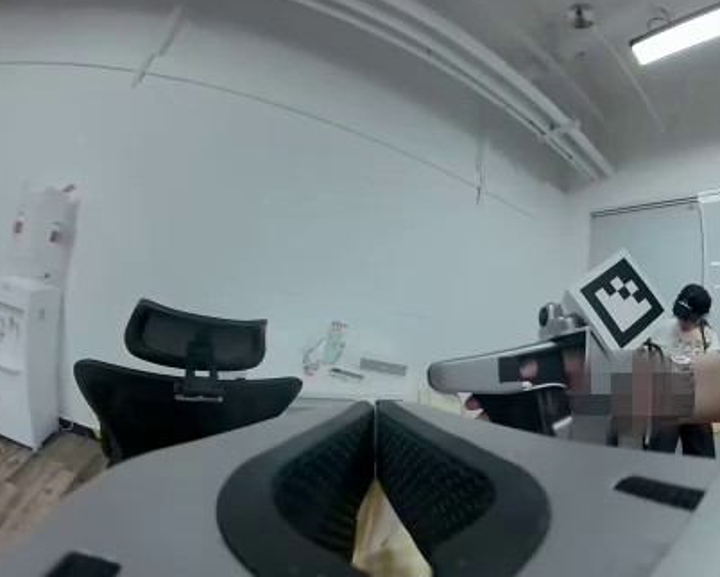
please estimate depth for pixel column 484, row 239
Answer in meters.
It's 2.003 meters away.
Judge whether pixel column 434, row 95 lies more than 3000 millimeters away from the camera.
No.
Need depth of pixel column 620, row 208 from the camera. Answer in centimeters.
The camera is 187.3 centimeters from pixel column 620, row 208.
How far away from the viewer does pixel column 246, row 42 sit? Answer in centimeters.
About 130.6 centimeters from the camera.
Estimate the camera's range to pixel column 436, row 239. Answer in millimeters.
Depth: 1835 millimeters.
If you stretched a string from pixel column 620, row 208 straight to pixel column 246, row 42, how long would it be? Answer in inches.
Close to 134.0 inches.
